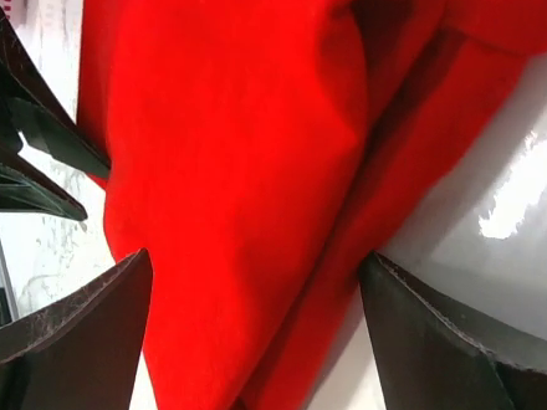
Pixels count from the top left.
nearer of pixel (80, 208) and pixel (216, 405)	pixel (216, 405)
line length pixel (80, 208) to pixel (257, 321) (inches)	7.2
pixel (516, 363) to pixel (216, 405) straight line (inches)	4.7
